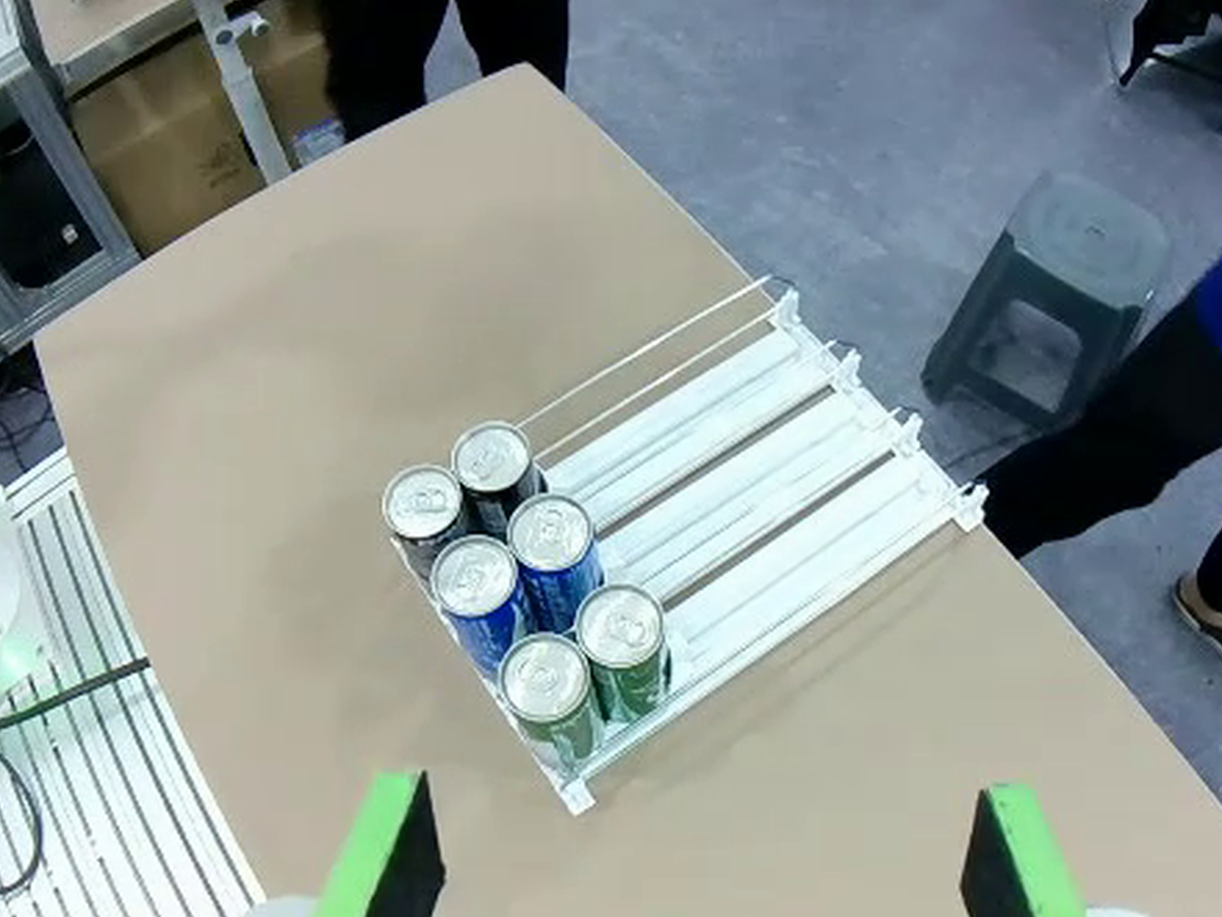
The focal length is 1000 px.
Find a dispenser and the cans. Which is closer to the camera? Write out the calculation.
Dispenser: pixel (757, 488), depth: about 75.8 cm
Cans: pixel (527, 588), depth: about 60.4 cm
Compare the depths: 60.4 < 75.8
Closer to the camera: cans
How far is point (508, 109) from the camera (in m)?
0.951
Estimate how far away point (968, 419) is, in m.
1.837
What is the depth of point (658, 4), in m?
2.333
